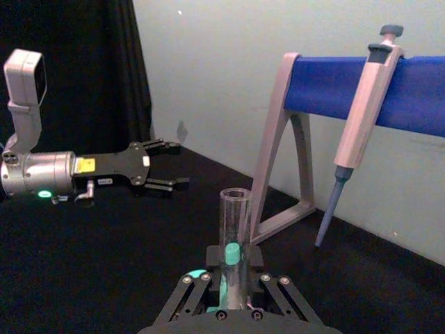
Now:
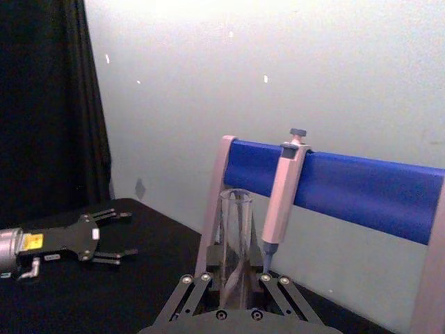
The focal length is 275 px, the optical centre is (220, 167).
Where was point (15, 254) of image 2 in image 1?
[70, 175]
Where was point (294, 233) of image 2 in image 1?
[356, 171]
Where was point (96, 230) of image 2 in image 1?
[147, 158]
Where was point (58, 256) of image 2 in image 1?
[111, 180]
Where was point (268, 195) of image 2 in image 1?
[341, 116]
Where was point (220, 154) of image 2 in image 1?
[280, 75]
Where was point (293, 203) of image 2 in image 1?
[376, 122]
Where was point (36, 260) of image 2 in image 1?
[90, 183]
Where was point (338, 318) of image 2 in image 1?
[405, 260]
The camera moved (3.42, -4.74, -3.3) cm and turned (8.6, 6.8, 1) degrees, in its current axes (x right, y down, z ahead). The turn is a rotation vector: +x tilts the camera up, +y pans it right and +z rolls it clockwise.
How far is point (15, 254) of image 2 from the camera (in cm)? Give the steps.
Same point in image 1: (70, 175)
Lens distortion: small
Without the rotation = (70, 175) rotated by (-8.6, -6.8, -1) degrees = (22, 222)
Shift in y = 222 - 254 = -32 px
Pixels from centre = 222 - 167 = 55 px
Depth = (focal length · move down - pixels from centre · move ahead) / shift = (275 · (-4.74) - 55 · (-3.3)) / (-32) = (-1303.5 - (-181.5)) / (-32) = -1122 / (-32) = 35.1 cm
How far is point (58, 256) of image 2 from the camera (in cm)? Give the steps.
Same point in image 1: (111, 180)
Lens distortion: small
Without the rotation = (111, 180) rotated by (-8.6, -6.8, -1) degrees = (69, 226)
Shift in y = 226 - 256 = -30 px
Pixels from centre = 226 - 167 = 59 px
Depth = (focal length · move down - pixels from centre · move ahead) / shift = (275 · (-4.74) - 59 · (-3.3)) / (-30) = (-1303.5 - (-194.7)) / (-30) = -1108.8 / (-30) = 37.0 cm
